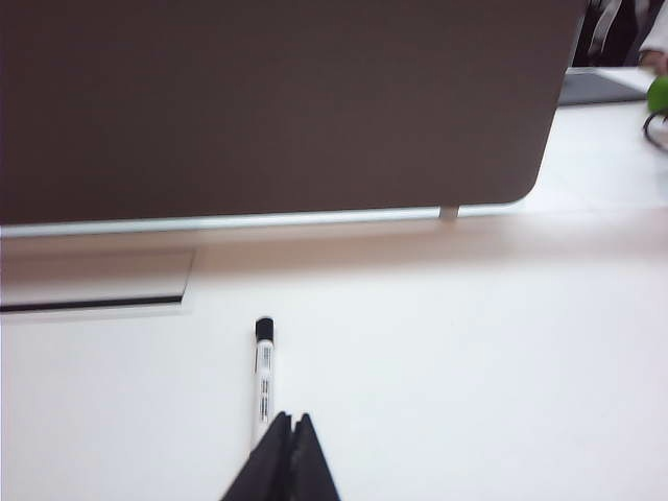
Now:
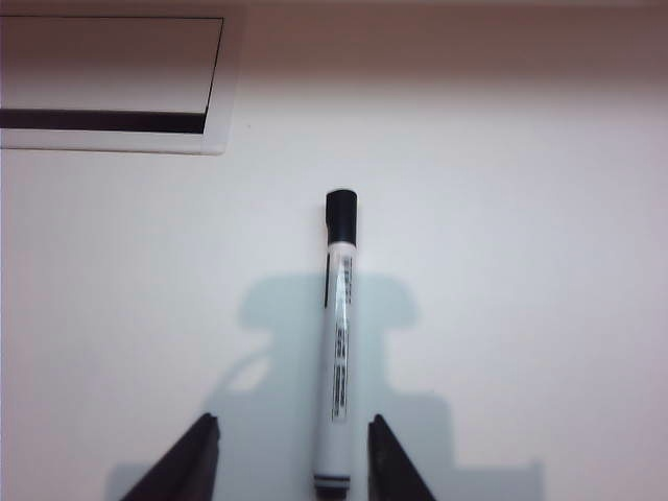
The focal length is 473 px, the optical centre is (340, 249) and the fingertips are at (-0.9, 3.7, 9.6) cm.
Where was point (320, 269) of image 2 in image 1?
[251, 358]
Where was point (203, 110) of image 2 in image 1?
[181, 293]
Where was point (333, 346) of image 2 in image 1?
[260, 388]
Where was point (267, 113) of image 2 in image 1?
[220, 291]
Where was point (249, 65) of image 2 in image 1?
[211, 271]
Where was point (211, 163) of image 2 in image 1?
[185, 316]
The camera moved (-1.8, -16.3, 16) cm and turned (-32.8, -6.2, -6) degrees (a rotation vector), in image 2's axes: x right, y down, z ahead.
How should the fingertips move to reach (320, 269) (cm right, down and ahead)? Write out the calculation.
Same point in image 1: (251, 358)
Lens distortion: small
With the camera's turn undone = (251, 358) rotated by (32.8, 6.2, 6) degrees = (306, 71)
Shift in y = 71 - 269 = -198 px
Pixels from centre = 71 - 249 = -178 px
Depth = (focal length × move down - pixels from centre × move ahead) / shift = (473 × (-16.3) - (-178) × 16) / (-198) = (-7709.9 - (-2848)) / (-198) = -4861.9 / (-198) = 24.6 cm
Right of the camera = (x - centre x) × depth / focal length = (320 - 340) × 24.6 / 473 = -1.0 cm
Down from the camera = (y - centre y) × depth / focal length = (269 - 249) × 24.6 / 473 = 1.0 cm
Offset = (right, down, depth) - fingertips = (-1.0, 1.0, 24.6) - (-0.9, 3.7, 9.6) = (-0.1, -2.7, 15.0) cm
Between the fingers? no
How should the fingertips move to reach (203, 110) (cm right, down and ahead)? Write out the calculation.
Same point in image 1: (181, 293)
Lens distortion: small
With the camera's turn undone = (181, 293) rotated by (32.8, 6.2, 6) degrees = (232, -11)
Shift in y = -11 - 110 = -121 px
Pixels from centre = -11 - 249 = -260 px
Depth = (focal length × move down - pixels from centre × move ahead) / shift = (473 × (-16.3) - (-260) × 16) / (-121) = (-7709.9 - (-4160)) / (-121) = -3549.9 / (-121) = 29.3 cm
Right of the camera = (x - centre x) × depth / focal length = (203 - 340) × 29.3 / 473 = -8.5 cm
Down from the camera = (y - centre y) × depth / focal length = (110 - 249) × 29.3 / 473 = -8.6 cm
Offset = (right, down, depth) - fingertips = (-8.5, -8.6, 29.3) - (-0.9, 3.7, 9.6) = (-7.6, -12.3, 19.7) cm
Between the fingers? no
